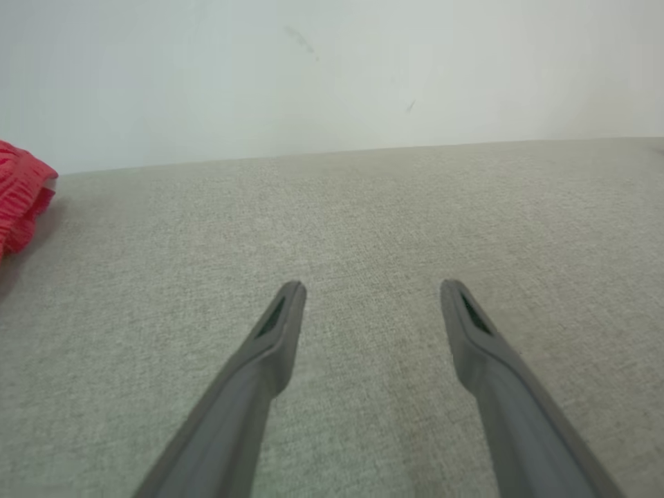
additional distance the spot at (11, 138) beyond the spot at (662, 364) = 11.7 in
